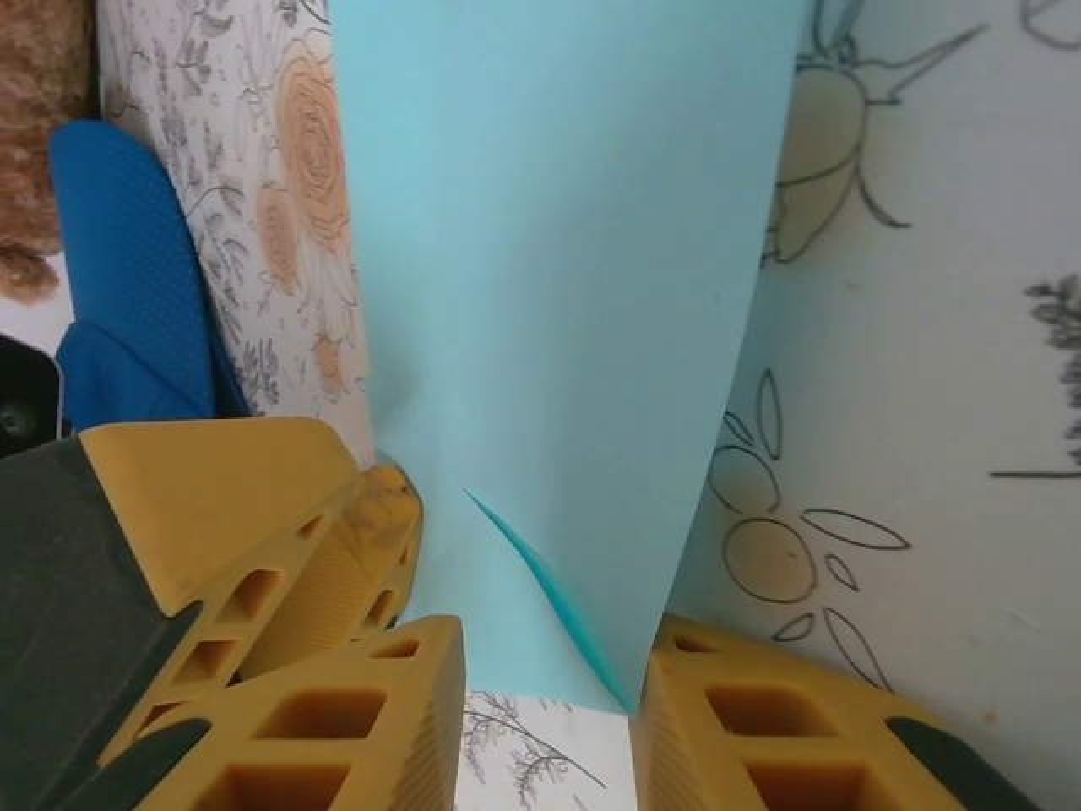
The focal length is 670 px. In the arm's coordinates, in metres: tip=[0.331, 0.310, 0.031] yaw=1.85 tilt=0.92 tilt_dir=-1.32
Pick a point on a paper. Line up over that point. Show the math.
Paper: at (561, 161)
Spot straight below the gripper: (595, 618)
Offset right in the image ≈ -0.013 m
Offset up in the image ≈ 0.063 m
Image right, in the arm's axes = (cos(yaw), sin(yaw)) = (cos(1.85), sin(1.85)) = (-0.276, 0.961)
Image up, in the arm's axes = (-sin(yaw), cos(yaw)) = (-0.961, -0.276)
Move = offset right · image right + offset up · image up = -0.013 · (-0.276, 0.961) + 0.063 · (-0.961, -0.276) = (-0.057, -0.030) m
New position = tip + move = (0.331, 0.310) + (-0.057, -0.030) = (0.274, 0.280) m
Length of the move = √((-0.057)² + (-0.030)²) = 0.064 m
Already lined up (within 0.02 m)? 0.064 ≥ 0.02, so no
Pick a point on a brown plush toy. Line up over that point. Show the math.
Brown plush toy: at (46, 34)
Spot straight below the gripper: (595, 618)
Offset right in the image ≈ -0.306 m
Offset up in the image ≈ 0.093 m
Image right, in the arm's axes = (cos(yaw), sin(yaw)) = (cos(1.85), sin(1.85)) = (-0.276, 0.961)
Image up, in the arm's axes = (-sin(yaw), cos(yaw)) = (-0.961, -0.276)
Move = offset right · image right + offset up · image up = -0.306 · (-0.276, 0.961) + 0.093 · (-0.961, -0.276) = (-0.005, -0.320) m
New position = tip + move = (0.331, 0.310) + (-0.005, -0.320) = (0.326, -0.010) m
Length of the move = √((-0.005)² + (-0.320)²) = 0.320 m
Already lined up (within 0.02 m)? 0.320 ≥ 0.02, so no
